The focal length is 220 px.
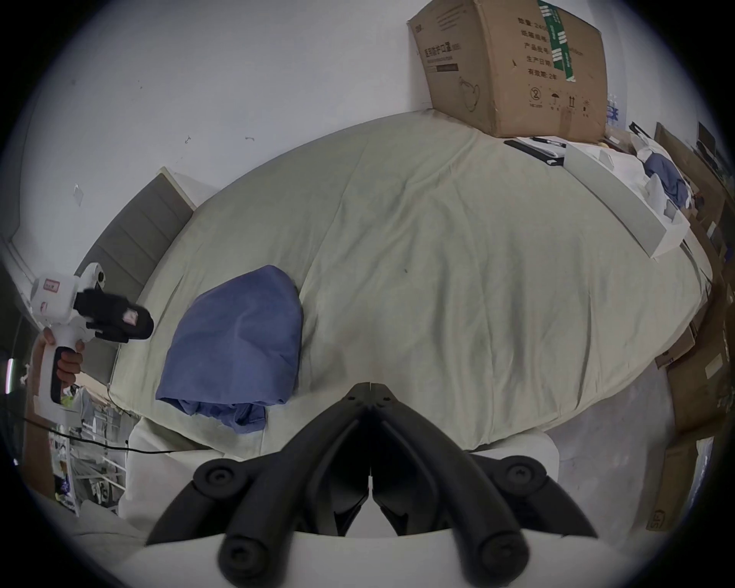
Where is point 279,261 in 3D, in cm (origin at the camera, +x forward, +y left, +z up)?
(33.2, 14.1, 5.4)

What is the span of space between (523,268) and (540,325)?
71mm

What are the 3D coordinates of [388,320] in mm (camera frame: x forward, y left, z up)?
(219, -21, -27)

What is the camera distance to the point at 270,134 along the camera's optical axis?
835 mm

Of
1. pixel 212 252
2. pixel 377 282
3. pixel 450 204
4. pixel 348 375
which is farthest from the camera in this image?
pixel 212 252

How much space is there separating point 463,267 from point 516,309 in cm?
7.5

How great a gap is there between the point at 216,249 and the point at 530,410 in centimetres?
65.0

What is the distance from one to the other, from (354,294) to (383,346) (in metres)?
0.075

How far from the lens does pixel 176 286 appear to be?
1.472 feet

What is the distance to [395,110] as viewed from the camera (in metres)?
0.800

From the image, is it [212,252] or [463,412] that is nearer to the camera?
[463,412]

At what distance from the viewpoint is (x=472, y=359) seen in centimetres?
17.2

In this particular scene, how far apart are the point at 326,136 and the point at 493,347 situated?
109.0cm

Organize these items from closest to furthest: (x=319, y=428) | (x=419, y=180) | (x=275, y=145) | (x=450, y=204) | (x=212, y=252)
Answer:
1. (x=319, y=428)
2. (x=450, y=204)
3. (x=419, y=180)
4. (x=212, y=252)
5. (x=275, y=145)

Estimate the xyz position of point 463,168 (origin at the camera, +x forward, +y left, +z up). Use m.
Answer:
(0.347, -0.185, 0.241)

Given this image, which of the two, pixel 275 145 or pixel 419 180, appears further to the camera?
pixel 275 145

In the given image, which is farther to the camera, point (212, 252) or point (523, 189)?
point (212, 252)

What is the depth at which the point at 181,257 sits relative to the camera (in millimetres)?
564

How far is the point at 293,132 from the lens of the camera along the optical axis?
84.9 cm

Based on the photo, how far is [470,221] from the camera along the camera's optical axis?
0.264 m

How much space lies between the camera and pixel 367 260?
0.902 feet

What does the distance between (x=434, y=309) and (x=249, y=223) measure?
48.5cm

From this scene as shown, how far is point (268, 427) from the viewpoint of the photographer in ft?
0.617
